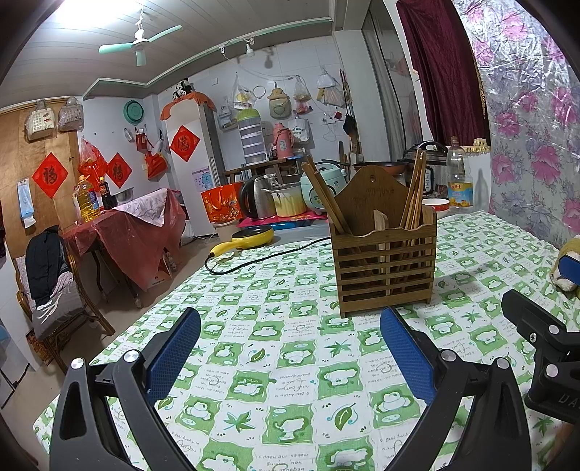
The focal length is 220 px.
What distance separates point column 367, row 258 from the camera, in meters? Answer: 0.276 m
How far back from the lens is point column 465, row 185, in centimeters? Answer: 61.1 cm
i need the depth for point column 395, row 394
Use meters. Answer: 0.159 m
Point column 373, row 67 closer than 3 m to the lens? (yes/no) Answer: yes
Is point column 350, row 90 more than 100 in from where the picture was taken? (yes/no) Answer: no
